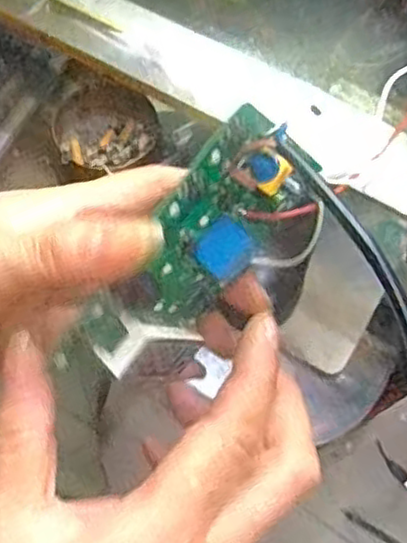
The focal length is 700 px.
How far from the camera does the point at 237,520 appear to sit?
251 mm

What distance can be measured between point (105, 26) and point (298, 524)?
91.1 centimetres

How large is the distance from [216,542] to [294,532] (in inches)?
37.18

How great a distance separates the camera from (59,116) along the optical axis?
0.506 meters

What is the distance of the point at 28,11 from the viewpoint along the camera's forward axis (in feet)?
1.382

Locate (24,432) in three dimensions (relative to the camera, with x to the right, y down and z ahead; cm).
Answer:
(-6.1, 5.4, 24.0)

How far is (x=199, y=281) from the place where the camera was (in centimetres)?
28.7

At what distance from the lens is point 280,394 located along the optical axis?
0.271m

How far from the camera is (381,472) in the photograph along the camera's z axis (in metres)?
1.176

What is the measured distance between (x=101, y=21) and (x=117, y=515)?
0.304m

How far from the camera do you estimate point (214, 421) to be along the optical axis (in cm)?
24.6

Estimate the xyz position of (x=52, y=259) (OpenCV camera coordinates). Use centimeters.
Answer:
(-4.9, -0.4, 22.6)

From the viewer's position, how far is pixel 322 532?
44.60 inches

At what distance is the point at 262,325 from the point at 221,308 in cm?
4.6

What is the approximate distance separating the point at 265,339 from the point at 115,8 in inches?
10.39

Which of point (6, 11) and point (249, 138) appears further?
point (6, 11)

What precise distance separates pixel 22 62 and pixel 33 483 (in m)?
0.374

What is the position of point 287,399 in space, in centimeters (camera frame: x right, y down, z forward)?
(3.1, 4.7, 27.1)

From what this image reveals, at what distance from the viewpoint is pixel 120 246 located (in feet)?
0.711
